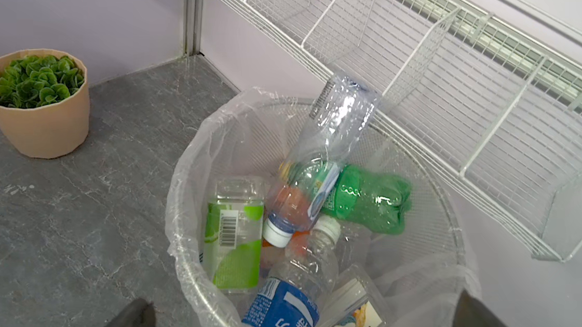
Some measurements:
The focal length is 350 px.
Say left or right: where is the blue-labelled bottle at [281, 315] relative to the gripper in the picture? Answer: left
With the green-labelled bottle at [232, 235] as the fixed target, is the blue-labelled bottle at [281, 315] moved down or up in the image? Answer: up
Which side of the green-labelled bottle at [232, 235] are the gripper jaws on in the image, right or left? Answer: right
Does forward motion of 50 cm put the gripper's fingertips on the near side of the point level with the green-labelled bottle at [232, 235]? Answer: no
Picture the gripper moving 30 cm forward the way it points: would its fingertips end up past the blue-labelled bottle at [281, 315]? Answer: yes
